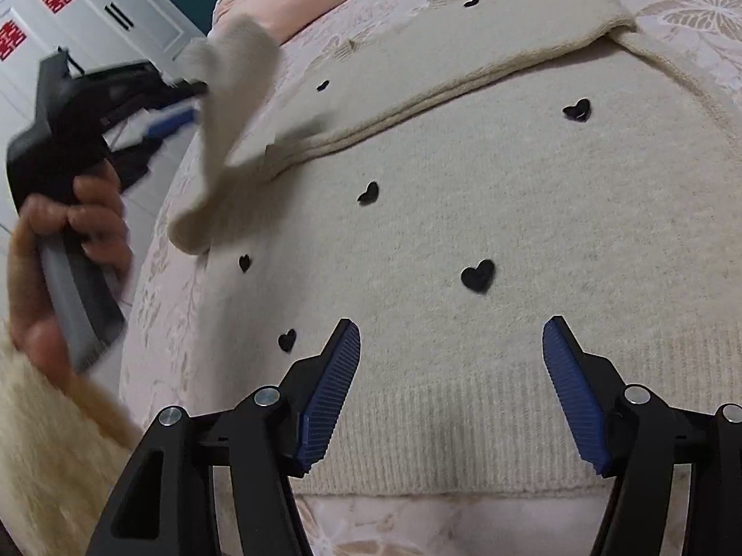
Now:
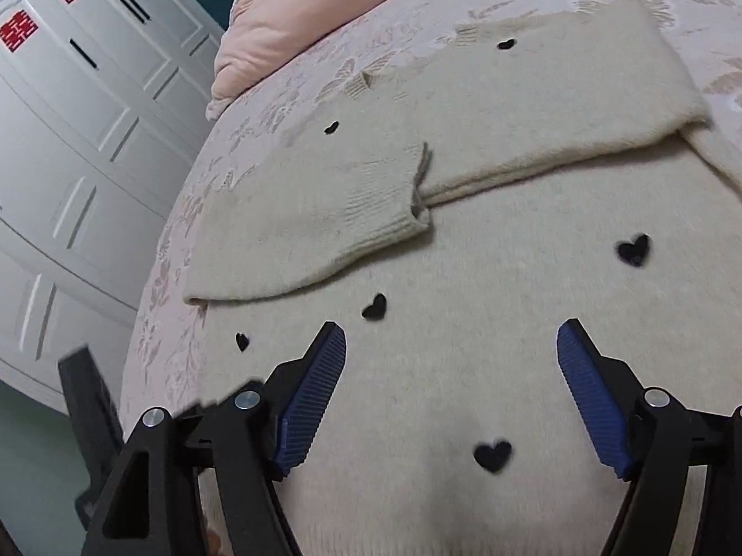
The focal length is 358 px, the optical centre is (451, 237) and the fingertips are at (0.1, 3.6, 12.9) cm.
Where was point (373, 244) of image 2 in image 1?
[364, 150]
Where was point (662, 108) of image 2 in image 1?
[594, 20]
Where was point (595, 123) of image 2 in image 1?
[542, 37]
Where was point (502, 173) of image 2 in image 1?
[469, 80]
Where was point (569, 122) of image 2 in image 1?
[521, 40]
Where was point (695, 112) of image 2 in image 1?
[619, 17]
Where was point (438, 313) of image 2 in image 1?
[424, 182]
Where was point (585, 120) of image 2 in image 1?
[534, 37]
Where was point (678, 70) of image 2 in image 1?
out of view
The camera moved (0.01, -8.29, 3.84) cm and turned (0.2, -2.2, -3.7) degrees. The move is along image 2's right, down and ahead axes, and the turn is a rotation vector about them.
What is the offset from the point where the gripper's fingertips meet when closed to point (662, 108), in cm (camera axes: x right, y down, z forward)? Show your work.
Same point in image 1: (594, 20)
Lens distortion: too large to triangulate
Estimated depth ≈ 18.7 cm
Right of the camera ≈ 13.4 cm
Down from the camera ≈ -8.2 cm
From the fingertips = (right, down, depth) - fingertips = (13.4, -8.2, 18.7) - (0.1, 3.6, 12.9) = (13.3, -11.8, 5.8) cm
Would closing now pinch that exact spot? no
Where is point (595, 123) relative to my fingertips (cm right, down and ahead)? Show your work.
Same point in image 1: (542, 37)
Lens distortion: too large to triangulate
Estimated depth ≈ 21.9 cm
Right of the camera ≈ 9.8 cm
Down from the camera ≈ -7.8 cm
From the fingertips = (right, down, depth) - fingertips = (9.8, -7.8, 21.9) - (0.1, 3.6, 12.9) = (9.7, -11.4, 9.0) cm
Would closing now pinch that exact spot? no
